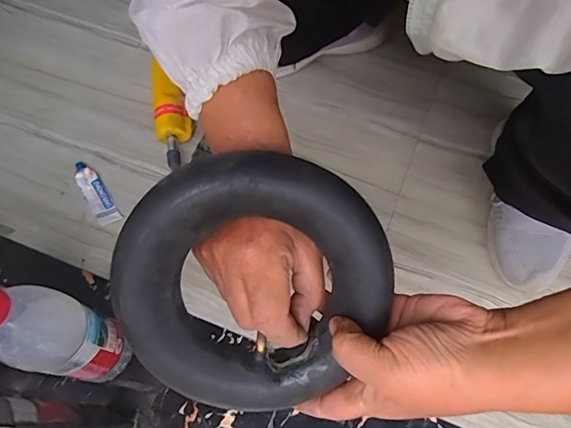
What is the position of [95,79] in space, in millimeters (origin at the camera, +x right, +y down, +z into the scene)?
(-285, -203, 688)

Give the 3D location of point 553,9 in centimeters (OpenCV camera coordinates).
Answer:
(11.9, -9.0, 19.2)

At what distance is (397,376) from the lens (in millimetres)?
236

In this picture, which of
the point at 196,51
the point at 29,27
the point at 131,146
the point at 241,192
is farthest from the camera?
the point at 29,27

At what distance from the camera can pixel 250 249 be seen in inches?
10.39

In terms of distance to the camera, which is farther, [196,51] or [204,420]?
[204,420]

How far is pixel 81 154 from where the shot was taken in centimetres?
60.9

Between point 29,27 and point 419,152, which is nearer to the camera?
point 419,152

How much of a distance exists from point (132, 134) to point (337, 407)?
47.2 cm

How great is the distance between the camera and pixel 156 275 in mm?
269

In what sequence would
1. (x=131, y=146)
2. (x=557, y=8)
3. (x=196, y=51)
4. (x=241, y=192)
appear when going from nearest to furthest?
(x=557, y=8) → (x=241, y=192) → (x=196, y=51) → (x=131, y=146)

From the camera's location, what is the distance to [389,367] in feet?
0.777

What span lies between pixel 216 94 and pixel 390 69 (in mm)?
439

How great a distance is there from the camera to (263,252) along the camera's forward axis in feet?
0.866

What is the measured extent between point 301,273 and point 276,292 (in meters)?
0.035

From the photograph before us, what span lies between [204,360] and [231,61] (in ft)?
0.653

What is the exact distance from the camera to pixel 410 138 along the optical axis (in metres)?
0.617

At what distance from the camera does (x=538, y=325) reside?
23.8 centimetres

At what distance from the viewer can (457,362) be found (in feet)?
0.751

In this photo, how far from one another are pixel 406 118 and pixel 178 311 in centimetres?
46.9

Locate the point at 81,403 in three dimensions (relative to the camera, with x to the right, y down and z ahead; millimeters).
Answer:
(-211, 197, 476)

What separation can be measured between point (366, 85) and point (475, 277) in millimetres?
317

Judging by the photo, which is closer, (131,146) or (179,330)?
(179,330)
